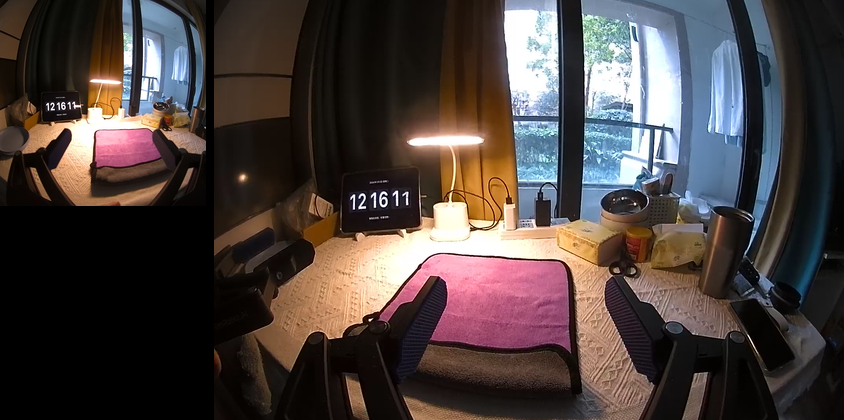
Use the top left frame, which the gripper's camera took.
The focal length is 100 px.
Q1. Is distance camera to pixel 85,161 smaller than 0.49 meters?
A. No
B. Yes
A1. B

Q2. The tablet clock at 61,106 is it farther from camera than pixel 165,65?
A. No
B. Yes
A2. A

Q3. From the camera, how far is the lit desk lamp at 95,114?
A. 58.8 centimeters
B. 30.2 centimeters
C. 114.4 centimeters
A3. A

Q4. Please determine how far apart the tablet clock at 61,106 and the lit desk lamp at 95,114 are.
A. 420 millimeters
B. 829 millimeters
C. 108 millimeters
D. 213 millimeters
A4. D

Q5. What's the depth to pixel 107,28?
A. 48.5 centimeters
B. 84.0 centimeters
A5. A

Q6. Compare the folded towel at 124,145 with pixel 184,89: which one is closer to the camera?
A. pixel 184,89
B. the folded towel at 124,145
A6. B

